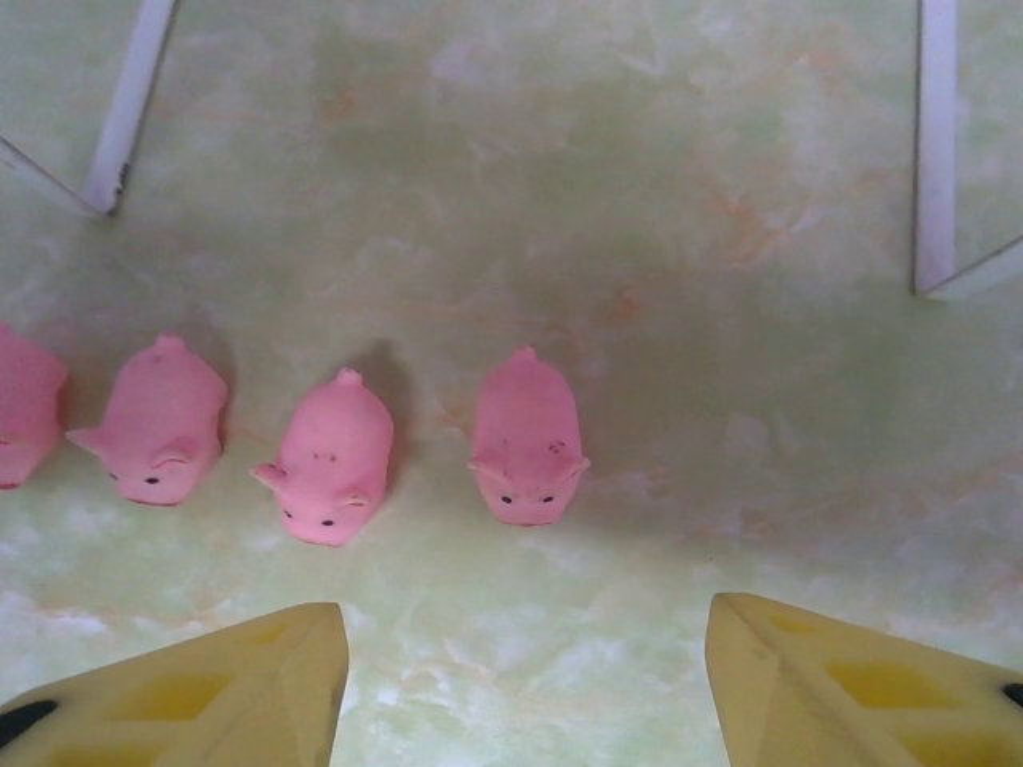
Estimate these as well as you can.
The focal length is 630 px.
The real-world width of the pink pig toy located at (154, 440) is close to 3.5 cm.
